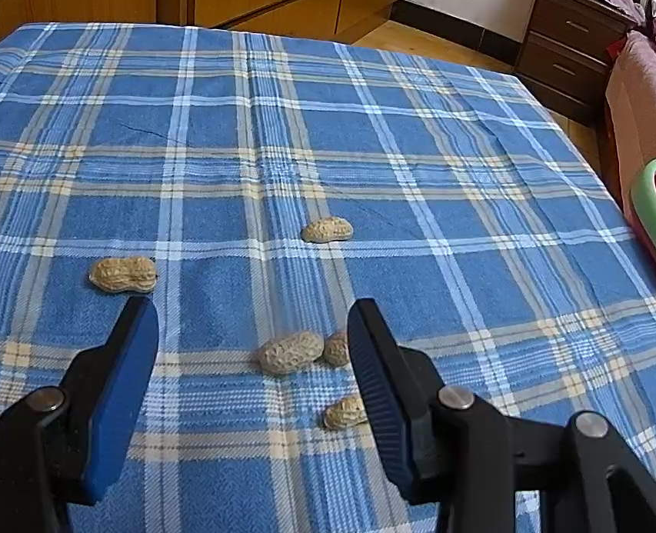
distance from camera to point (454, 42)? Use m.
About 2.090 m
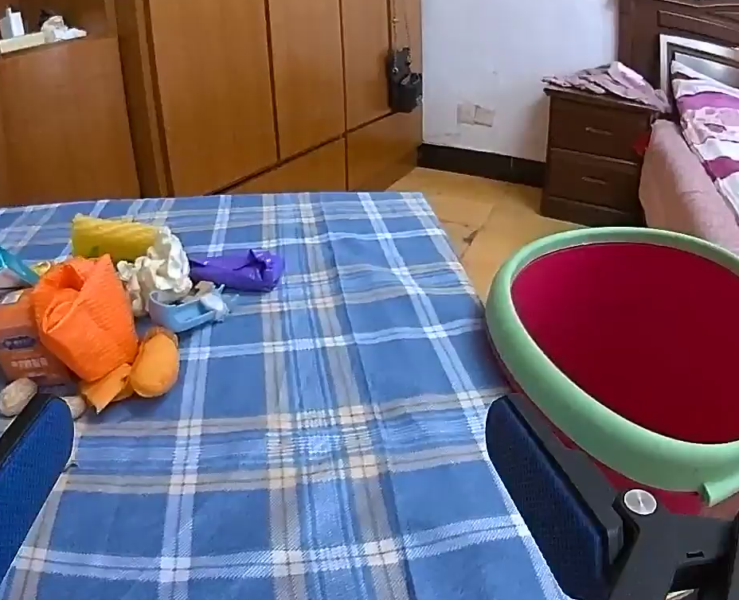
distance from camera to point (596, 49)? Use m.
About 1.775 m
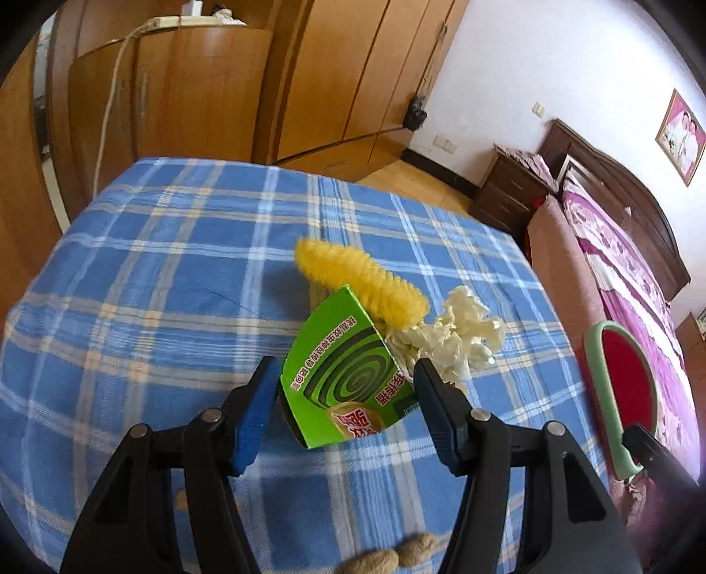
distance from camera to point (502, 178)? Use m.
About 1.454 m
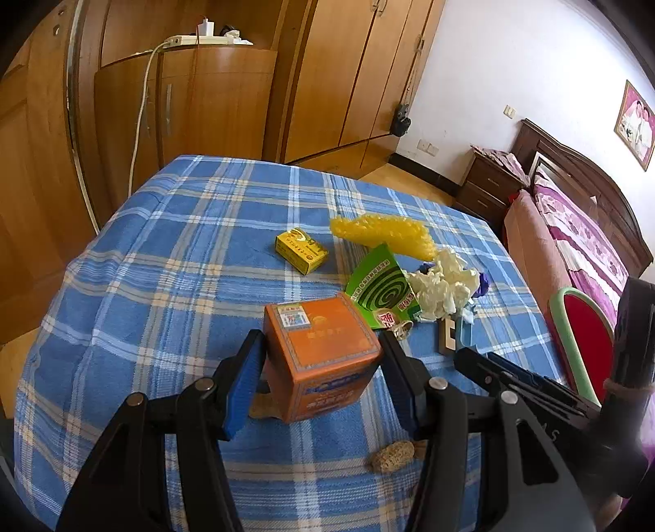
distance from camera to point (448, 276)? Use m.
About 0.201 m
